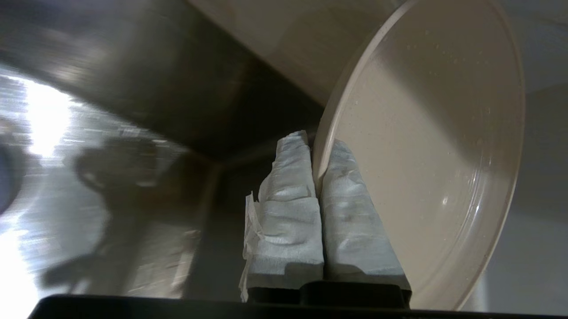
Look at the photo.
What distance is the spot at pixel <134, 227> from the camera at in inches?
11.4
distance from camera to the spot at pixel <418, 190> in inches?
7.5
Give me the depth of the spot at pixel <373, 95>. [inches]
5.9
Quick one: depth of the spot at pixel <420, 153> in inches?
7.2
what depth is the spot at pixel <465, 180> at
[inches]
8.3
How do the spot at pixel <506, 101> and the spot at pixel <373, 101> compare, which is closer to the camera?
spot at pixel <373, 101>
